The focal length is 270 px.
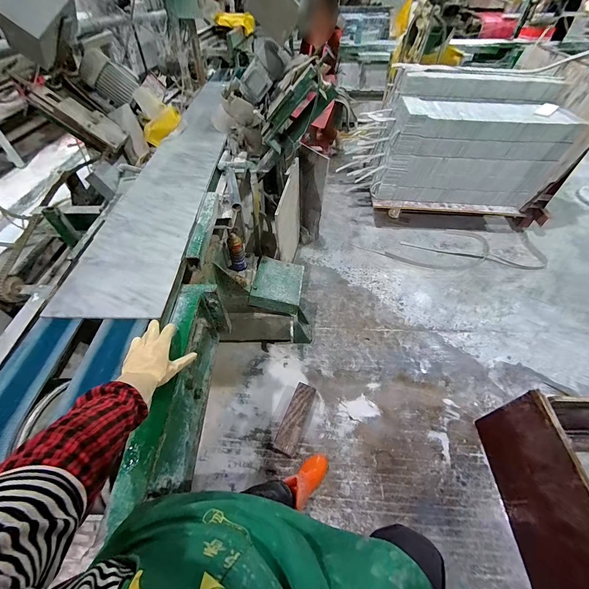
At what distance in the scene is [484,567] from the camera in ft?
2.975

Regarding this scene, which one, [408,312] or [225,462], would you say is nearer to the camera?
[225,462]

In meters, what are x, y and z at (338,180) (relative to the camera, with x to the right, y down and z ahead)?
(0.379, -0.990, 2.382)

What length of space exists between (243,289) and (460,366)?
3.589ft

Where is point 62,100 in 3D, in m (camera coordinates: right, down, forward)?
(-0.907, -0.759, 1.054)

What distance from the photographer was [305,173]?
5.513ft

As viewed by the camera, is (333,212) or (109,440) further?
(333,212)

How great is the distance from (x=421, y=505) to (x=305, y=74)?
5.382ft

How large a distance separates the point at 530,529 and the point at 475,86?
2045 millimetres

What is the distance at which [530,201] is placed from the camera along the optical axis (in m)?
1.698

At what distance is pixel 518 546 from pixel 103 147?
2076 mm

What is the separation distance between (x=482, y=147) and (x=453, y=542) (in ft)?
5.904

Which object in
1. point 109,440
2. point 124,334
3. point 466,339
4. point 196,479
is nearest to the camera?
point 109,440

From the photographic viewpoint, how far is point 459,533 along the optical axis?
37.58 inches

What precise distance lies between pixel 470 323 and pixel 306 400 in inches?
39.56

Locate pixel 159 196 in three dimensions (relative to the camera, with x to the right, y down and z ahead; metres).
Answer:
(-0.489, -0.358, 0.987)

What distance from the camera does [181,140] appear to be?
49.36 inches

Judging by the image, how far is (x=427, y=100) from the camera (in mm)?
1605

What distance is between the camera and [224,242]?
1137mm

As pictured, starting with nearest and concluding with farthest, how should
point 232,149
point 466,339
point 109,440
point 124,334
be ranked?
1. point 109,440
2. point 124,334
3. point 232,149
4. point 466,339

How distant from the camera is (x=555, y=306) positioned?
1.508 metres

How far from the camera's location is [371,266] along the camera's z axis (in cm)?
172.0

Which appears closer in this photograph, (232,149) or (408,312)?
(232,149)
